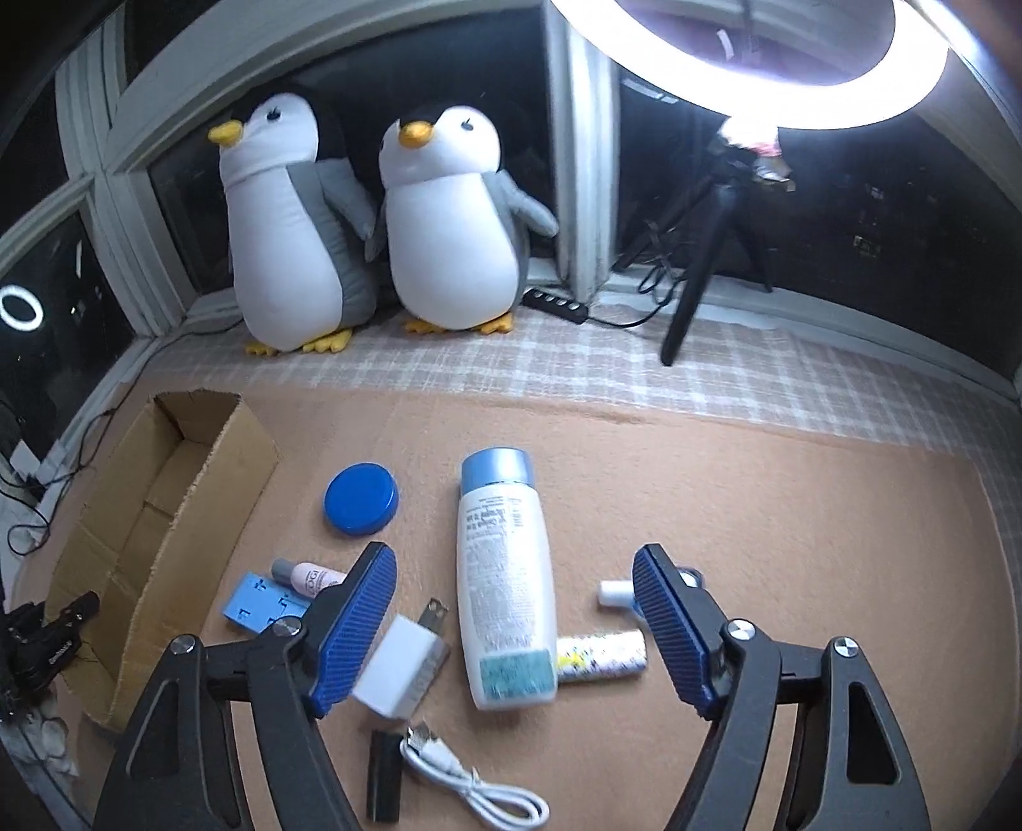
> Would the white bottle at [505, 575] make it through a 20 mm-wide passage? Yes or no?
no
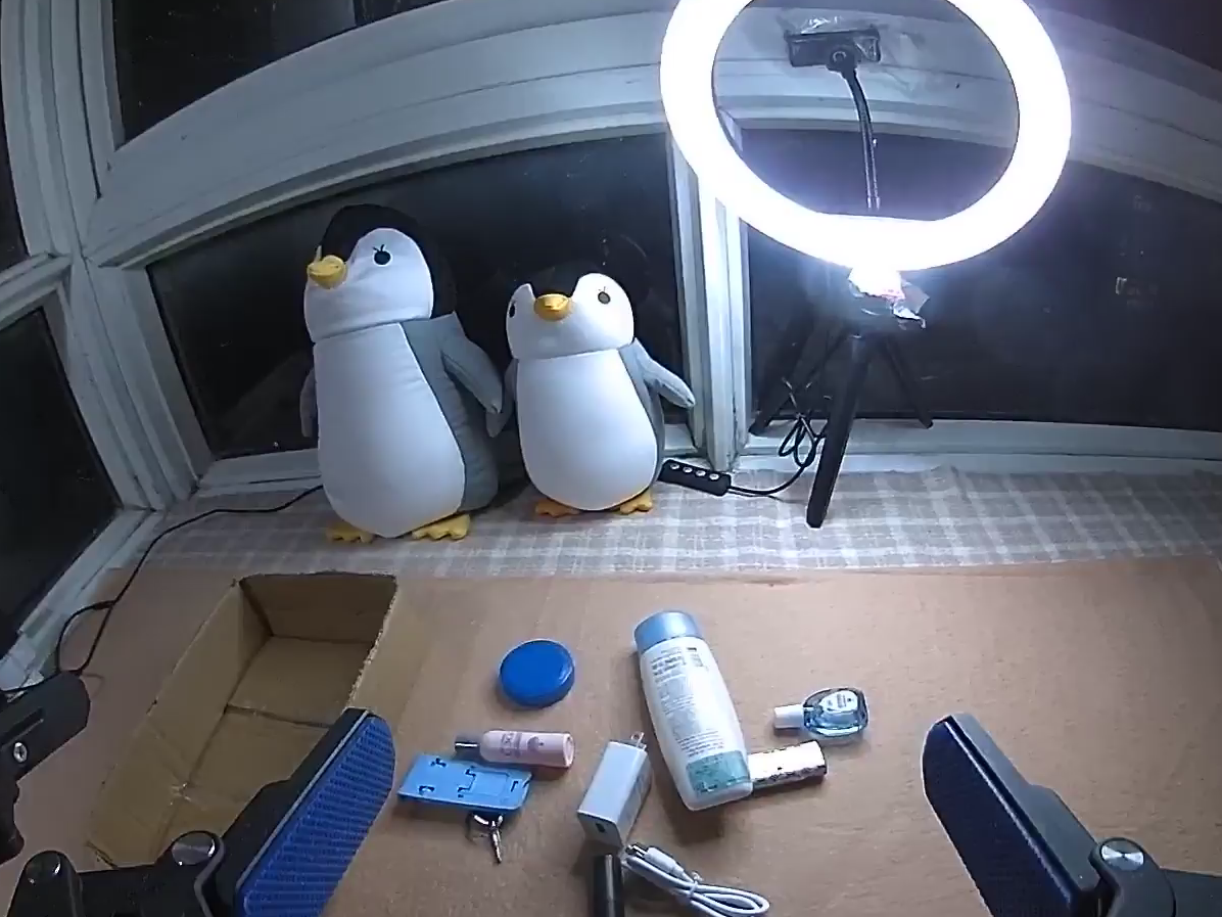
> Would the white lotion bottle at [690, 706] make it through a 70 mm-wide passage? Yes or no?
yes
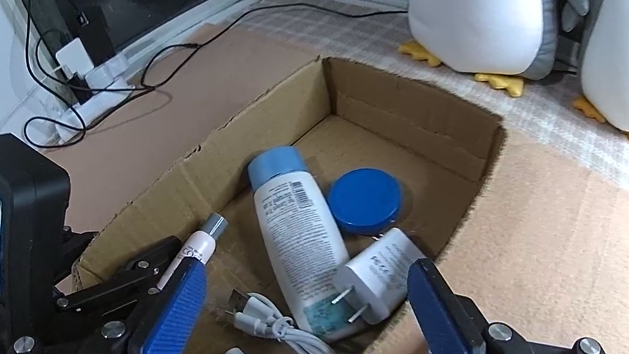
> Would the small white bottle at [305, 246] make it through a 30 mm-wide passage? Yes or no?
no
